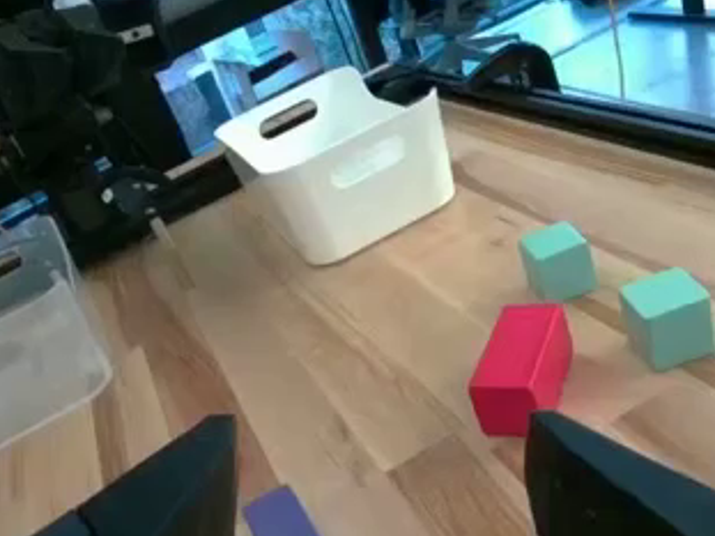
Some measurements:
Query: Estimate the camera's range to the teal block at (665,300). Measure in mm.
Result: 323 millimetres.
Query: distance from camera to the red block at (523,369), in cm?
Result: 32 centimetres.
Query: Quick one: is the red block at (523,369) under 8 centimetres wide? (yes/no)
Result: Yes.
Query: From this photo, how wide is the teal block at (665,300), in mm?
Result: 37 millimetres.
